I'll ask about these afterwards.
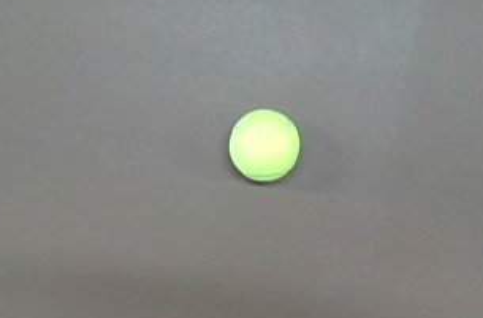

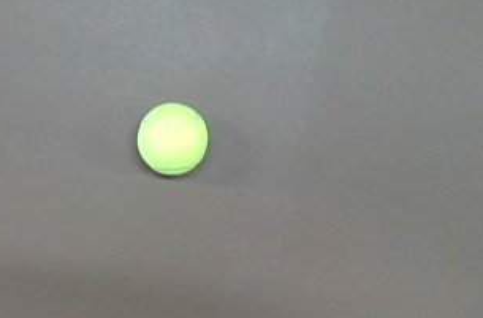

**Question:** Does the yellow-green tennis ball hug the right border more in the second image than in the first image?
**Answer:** No.

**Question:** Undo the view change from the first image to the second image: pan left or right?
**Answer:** Left.

